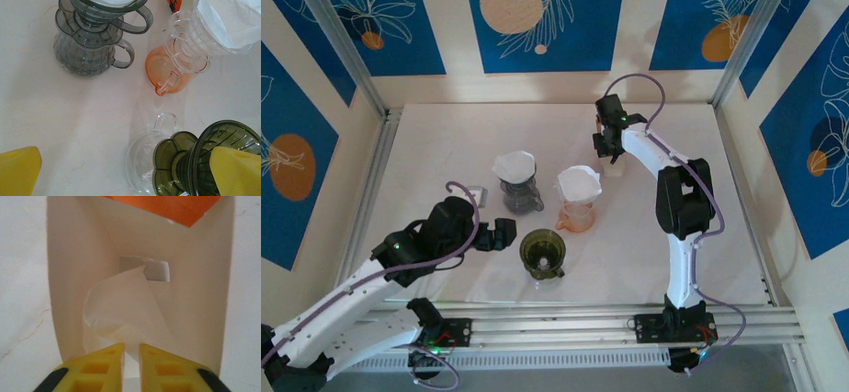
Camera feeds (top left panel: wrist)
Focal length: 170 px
**Tool tip moves 10 centimeters along its heading. Still short of the white paper cone at pixel 230,18 afterwards?**
Yes

**From the end effector's own viewpoint, up or down to point at the white paper cone at pixel 230,18? Answer in a sentence.**
It has to go up to point at the white paper cone at pixel 230,18.

**In which lateral direction, left or right, does the white paper cone at pixel 230,18 sit relative to the gripper? Tell me briefly.**
My answer: right.

